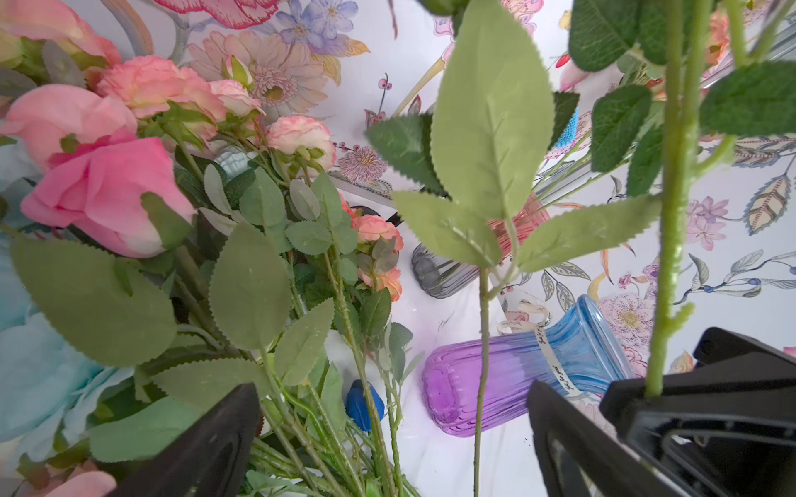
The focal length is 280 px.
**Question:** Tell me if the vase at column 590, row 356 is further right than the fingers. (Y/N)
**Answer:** Y

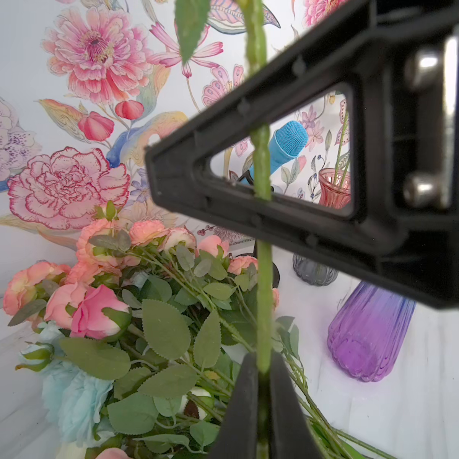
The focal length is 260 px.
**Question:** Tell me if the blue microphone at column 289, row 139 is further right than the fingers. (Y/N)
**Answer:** Y

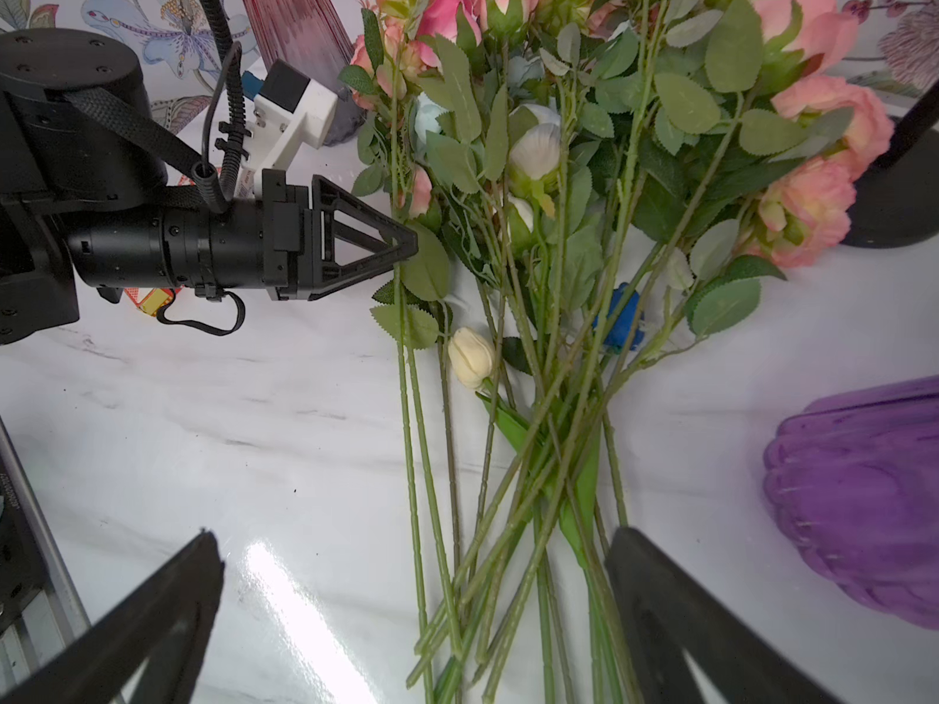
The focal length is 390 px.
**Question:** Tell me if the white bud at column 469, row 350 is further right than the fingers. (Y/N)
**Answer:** Y

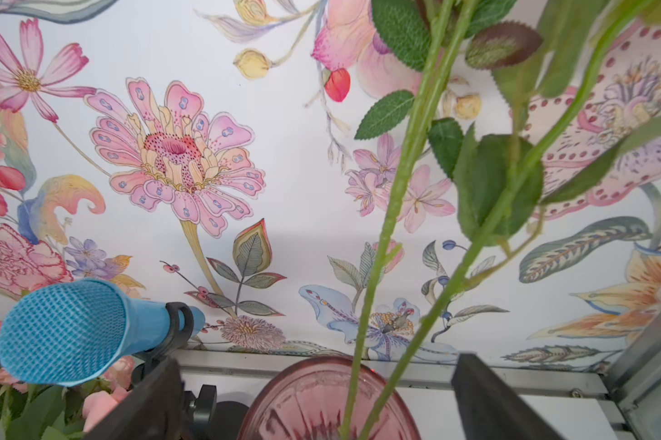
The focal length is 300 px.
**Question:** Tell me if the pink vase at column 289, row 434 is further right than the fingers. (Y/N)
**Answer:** N

